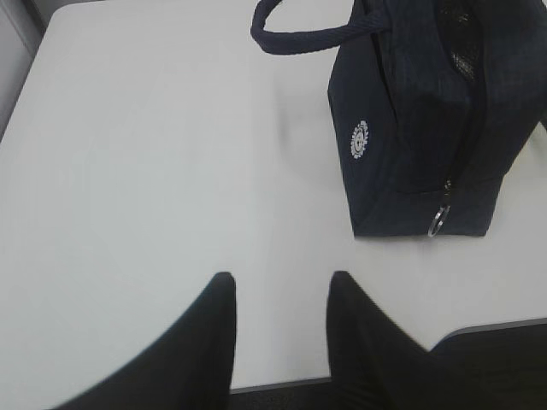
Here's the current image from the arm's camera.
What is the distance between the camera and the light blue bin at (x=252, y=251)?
I can't spot any light blue bin.
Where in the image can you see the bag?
(x=419, y=128)
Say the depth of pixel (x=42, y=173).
48.8 centimetres
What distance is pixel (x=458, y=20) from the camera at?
30.9 centimetres
